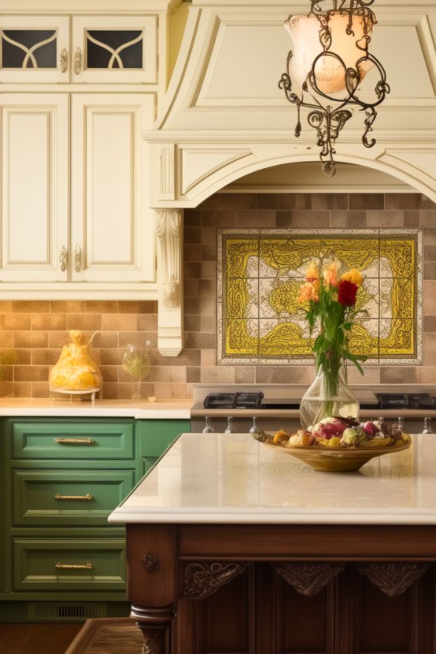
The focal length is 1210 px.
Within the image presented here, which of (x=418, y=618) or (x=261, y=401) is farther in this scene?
(x=261, y=401)

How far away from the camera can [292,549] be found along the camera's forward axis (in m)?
2.87

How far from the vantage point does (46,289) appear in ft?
18.9

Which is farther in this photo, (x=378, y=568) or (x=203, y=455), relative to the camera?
(x=203, y=455)

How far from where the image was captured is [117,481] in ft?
18.0

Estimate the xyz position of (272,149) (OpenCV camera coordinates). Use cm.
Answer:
(24, -79, 540)

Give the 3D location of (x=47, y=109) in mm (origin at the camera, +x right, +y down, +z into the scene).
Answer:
(-792, -1014, 5700)

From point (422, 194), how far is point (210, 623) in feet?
10.5

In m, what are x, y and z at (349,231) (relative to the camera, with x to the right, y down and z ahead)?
(0.65, -0.47, 5.95)

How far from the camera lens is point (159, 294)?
5.70 meters

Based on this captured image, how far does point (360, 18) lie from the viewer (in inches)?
141

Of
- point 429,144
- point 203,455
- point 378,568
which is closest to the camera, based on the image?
point 378,568

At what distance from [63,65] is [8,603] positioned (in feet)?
8.20

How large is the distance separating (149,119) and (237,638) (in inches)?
126

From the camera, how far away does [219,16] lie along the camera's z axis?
17.9 ft

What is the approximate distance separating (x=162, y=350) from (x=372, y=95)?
1584 mm

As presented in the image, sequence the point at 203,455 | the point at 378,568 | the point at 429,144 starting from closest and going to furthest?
the point at 378,568 < the point at 203,455 < the point at 429,144

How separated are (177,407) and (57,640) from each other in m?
1.14

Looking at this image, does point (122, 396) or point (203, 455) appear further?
point (122, 396)

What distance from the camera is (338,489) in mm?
3114

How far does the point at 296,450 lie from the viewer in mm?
3295

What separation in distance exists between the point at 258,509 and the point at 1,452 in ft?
9.37

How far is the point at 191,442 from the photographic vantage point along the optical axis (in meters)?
4.13
